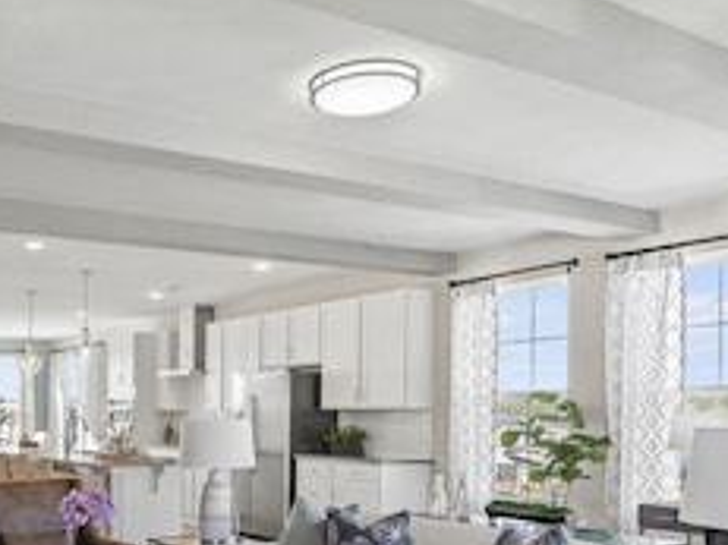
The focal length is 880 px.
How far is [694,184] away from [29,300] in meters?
6.72

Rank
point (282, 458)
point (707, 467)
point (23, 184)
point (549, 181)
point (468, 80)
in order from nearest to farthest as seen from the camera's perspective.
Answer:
point (707, 467) → point (468, 80) → point (23, 184) → point (549, 181) → point (282, 458)

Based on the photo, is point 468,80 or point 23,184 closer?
point 468,80

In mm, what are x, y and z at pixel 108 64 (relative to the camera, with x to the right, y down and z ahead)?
(-953, -770, 3303)

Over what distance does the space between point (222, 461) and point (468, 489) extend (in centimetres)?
264

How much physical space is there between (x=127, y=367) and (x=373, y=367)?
215 inches

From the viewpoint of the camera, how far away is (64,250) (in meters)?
6.78

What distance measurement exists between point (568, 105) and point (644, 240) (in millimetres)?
2415

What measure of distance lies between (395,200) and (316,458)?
3490 mm

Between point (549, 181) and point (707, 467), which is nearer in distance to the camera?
point (707, 467)

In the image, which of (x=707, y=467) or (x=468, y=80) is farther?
(x=468, y=80)

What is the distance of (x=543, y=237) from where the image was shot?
7.02m

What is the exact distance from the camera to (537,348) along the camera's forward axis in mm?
7187

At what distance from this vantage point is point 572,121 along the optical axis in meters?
4.53

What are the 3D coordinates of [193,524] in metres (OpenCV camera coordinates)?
(-1.67, 2.53, 8.52)

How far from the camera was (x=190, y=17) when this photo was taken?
3.02 m

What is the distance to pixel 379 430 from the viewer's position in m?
8.12

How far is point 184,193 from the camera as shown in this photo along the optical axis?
17.2ft

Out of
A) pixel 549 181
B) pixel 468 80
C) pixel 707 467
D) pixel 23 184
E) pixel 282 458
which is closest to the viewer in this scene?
pixel 707 467

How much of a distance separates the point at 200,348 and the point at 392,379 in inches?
132

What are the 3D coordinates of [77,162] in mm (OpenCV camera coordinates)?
(-1461, -574, 4441)

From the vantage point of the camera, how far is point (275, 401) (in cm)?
836

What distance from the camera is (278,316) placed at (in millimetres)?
8823
